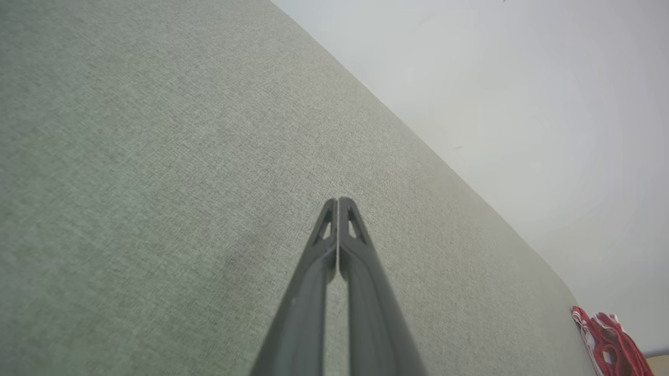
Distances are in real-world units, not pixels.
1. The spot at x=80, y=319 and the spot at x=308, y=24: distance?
Around 628 millimeters, point to point.
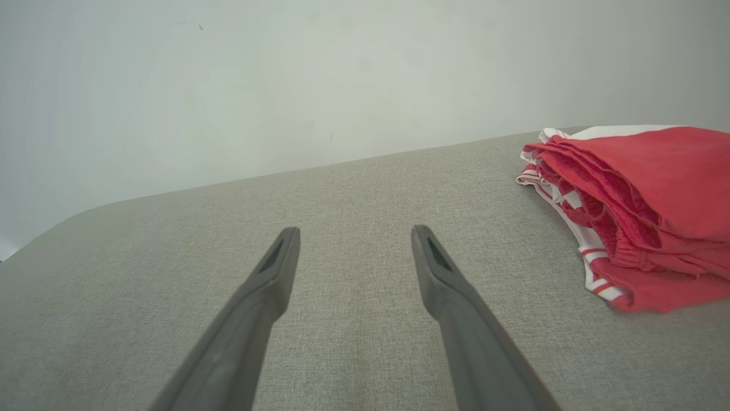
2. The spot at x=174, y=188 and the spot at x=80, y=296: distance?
Around 494 millimeters, point to point.
